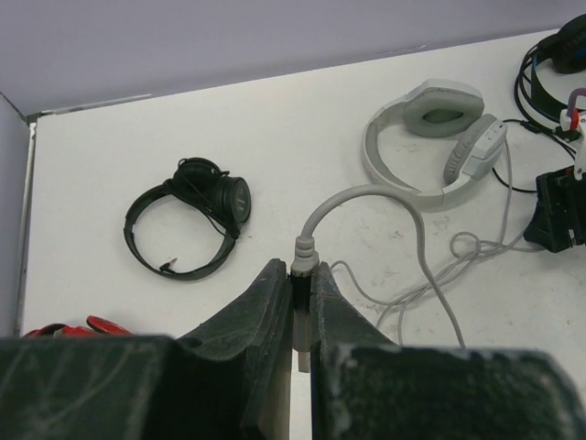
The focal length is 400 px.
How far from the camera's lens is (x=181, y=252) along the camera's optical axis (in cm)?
56.6

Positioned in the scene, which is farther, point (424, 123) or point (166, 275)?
point (424, 123)

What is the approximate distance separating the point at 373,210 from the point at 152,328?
13.57 inches

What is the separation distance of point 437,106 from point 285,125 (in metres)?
0.243

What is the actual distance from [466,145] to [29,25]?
0.623 metres

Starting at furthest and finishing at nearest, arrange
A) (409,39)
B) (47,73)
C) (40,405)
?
(409,39) > (47,73) > (40,405)

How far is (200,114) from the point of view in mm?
681

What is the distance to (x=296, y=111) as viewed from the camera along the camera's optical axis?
2.221ft

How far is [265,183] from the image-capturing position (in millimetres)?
614

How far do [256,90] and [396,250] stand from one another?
37.2 cm

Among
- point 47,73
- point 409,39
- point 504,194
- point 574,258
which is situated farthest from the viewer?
point 409,39

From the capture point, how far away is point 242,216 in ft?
1.820

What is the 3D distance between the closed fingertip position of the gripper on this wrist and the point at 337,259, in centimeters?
40.9

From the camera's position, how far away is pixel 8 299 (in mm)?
560

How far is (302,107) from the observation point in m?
0.681

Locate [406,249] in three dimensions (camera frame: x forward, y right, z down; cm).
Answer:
(55.4, 16.2, 4.2)

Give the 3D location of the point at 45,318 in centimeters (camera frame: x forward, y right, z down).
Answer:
(53.1, -32.4, 12.9)

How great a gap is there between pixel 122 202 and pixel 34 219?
0.419 ft

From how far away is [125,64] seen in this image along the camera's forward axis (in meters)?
0.647

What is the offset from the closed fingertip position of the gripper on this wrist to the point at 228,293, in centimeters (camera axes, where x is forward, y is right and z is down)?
(38.8, -8.9, 8.0)

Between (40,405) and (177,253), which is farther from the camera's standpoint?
(177,253)

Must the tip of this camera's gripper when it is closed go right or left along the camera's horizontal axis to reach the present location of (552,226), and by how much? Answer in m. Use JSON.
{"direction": "right", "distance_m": 0.321}

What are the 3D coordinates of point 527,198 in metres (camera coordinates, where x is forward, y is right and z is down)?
(0.582, 0.358, -0.033)

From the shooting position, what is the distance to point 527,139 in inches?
24.87

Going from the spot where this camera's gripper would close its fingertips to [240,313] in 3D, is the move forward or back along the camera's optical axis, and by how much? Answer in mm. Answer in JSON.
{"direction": "back", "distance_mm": 55}

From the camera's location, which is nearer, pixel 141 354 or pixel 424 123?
pixel 141 354

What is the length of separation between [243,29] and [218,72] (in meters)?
0.094
